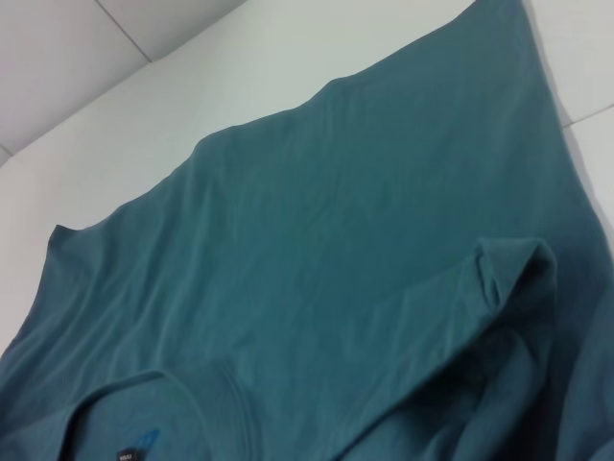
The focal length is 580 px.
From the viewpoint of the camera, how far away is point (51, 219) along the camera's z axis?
29.58 inches

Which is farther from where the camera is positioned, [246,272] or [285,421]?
[246,272]

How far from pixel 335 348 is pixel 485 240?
0.099 m

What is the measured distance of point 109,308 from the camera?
501 mm

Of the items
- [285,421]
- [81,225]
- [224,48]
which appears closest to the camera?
[285,421]

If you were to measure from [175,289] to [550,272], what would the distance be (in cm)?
29.4

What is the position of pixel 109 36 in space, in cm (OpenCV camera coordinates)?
(-31.8, -30.8, 92.3)

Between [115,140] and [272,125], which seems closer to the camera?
[272,125]

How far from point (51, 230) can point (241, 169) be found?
32.5 centimetres

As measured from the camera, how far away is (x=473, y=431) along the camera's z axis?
24.4cm

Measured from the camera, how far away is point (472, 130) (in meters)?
0.376

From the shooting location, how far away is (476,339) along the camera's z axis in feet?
0.890

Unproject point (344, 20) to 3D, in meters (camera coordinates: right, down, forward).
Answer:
(0.034, -0.222, 0.613)

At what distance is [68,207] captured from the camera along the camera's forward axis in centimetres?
74.0

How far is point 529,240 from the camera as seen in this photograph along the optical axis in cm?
28.1

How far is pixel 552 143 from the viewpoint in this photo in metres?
0.328

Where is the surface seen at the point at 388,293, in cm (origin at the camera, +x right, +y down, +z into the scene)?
(4.2, 3.4, 32.5)

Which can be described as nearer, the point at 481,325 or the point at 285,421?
the point at 481,325

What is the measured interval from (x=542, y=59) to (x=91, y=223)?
499 mm

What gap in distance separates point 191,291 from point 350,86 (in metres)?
0.224

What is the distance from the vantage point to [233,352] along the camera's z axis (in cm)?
37.0

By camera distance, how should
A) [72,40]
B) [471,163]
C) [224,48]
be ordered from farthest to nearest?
[72,40]
[224,48]
[471,163]

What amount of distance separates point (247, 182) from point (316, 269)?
158 millimetres
